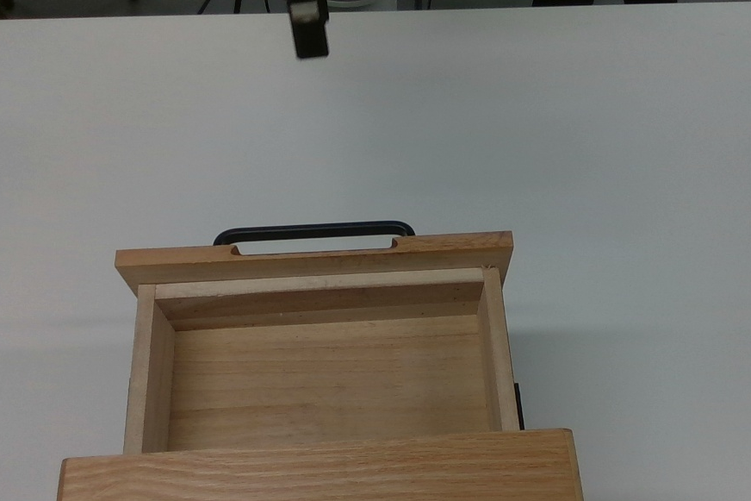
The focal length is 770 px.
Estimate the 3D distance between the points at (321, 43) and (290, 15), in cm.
2.6
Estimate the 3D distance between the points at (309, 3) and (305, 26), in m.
0.014
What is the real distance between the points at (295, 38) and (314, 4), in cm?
2.5
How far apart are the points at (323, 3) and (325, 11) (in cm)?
0.6
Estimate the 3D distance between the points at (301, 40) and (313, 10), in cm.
2.0
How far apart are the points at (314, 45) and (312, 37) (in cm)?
0.5
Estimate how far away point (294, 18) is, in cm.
48.2
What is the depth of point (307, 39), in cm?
49.1
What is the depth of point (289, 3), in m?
0.483
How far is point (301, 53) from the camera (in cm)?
50.1
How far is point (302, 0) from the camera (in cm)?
47.5
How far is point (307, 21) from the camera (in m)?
0.484
